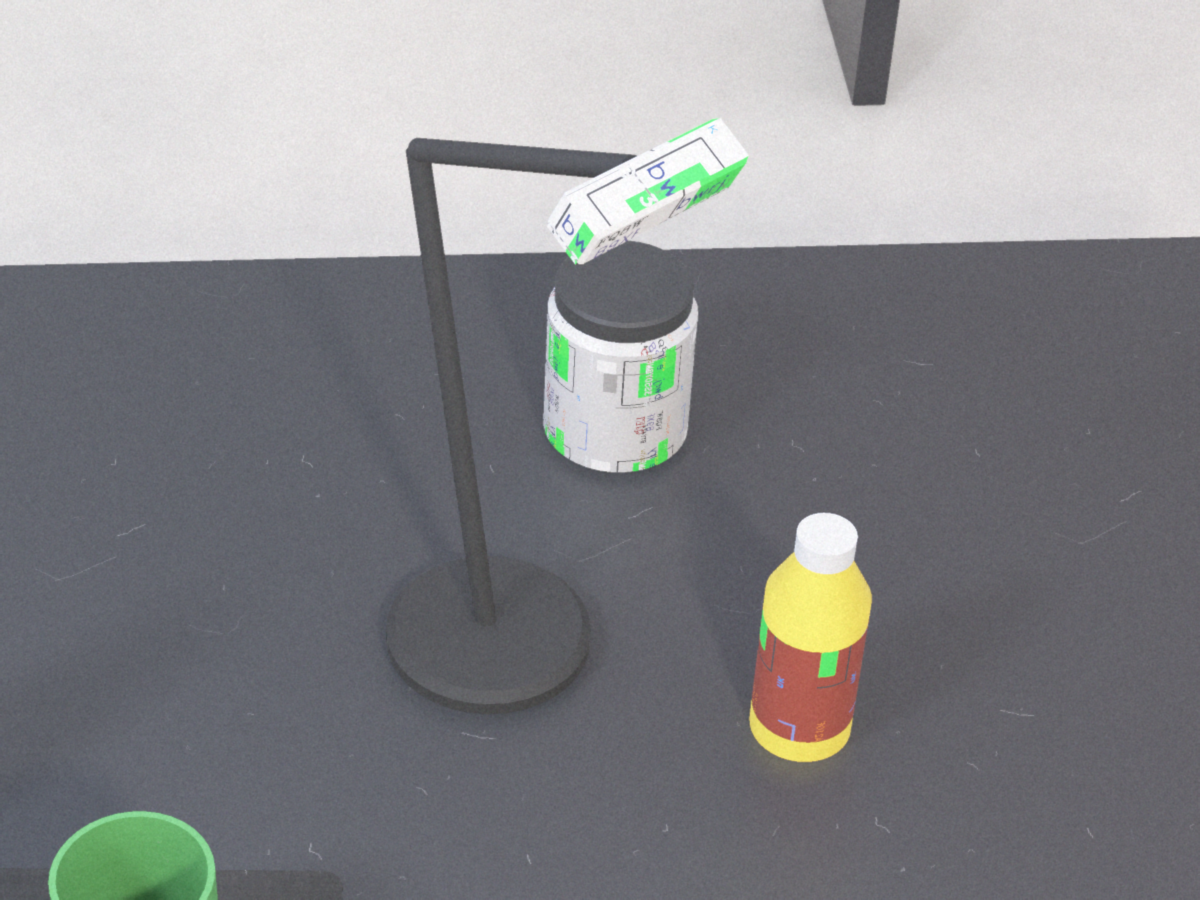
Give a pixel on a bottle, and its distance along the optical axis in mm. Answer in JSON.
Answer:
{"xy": [811, 644], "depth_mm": 1321}

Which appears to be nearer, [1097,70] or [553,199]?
[553,199]

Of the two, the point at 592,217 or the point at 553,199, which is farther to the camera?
the point at 553,199

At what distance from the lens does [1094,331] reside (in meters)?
1.656

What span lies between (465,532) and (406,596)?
2.71 inches

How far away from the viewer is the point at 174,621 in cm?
143.5

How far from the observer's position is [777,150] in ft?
9.327

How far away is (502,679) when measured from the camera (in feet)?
4.561

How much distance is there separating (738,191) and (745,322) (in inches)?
45.51

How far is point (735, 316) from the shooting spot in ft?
5.416

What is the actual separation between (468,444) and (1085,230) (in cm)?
153.7

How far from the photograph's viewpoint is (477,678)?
1390 mm

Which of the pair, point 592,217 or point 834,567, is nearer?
point 592,217

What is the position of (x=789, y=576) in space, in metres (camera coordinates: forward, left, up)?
(1.318, -0.095, -0.063)

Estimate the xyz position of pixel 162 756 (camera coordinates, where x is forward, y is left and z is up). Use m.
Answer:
(1.364, 0.227, -0.159)

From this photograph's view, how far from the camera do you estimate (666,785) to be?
1.365 metres

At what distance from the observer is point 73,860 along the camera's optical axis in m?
1.180

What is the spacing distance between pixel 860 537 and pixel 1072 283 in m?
0.286
